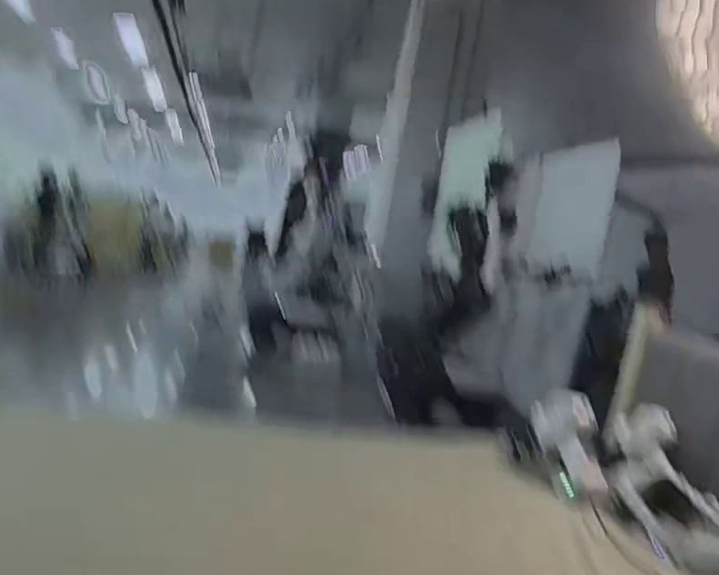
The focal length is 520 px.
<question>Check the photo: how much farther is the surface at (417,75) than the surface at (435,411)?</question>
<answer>3.3 metres.</answer>
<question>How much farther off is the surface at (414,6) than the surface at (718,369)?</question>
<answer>5.1 metres.</answer>
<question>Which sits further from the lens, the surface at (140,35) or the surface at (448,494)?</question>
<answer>The surface at (140,35).</answer>
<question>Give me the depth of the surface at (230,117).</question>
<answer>6.6 metres.</answer>
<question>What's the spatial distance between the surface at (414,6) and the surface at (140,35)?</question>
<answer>3.4 metres.</answer>
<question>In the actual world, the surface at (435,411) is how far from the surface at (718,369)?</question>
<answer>1.9 metres.</answer>
